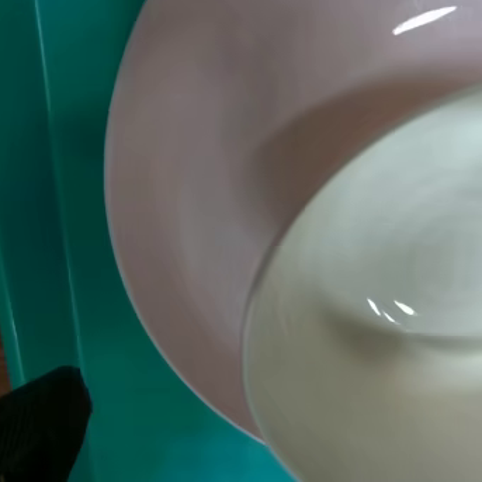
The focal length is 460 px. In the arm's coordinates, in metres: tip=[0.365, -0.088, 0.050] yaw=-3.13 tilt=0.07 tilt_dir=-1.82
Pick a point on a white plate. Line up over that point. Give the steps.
White plate: pixel (278, 65)
Spot straight below the gripper: (300, 278)
Error right in the image ≈ -0.005 m
Error up in the image ≈ 0.062 m
Image right, in the arm's axes = (cos(yaw), sin(yaw)) = (cos(-3.13), sin(-3.13)) = (-1.000, -0.012)
Image up, in the arm's axes = (-sin(yaw), cos(yaw)) = (0.012, -1.000)
Move = error right × image right + error up × image up = -0.005 × (-1.000, -0.012) + 0.062 × (0.012, -1.000) = (0.006, -0.062) m
New position = tip + move = (0.365, -0.088) + (0.006, -0.062) = (0.371, -0.150) m
Length of the move = √(0.006² + (-0.062)²) = 0.062 m
Lined up to begin with (within 0.02 m)? 0.062 ≥ 0.02, so no
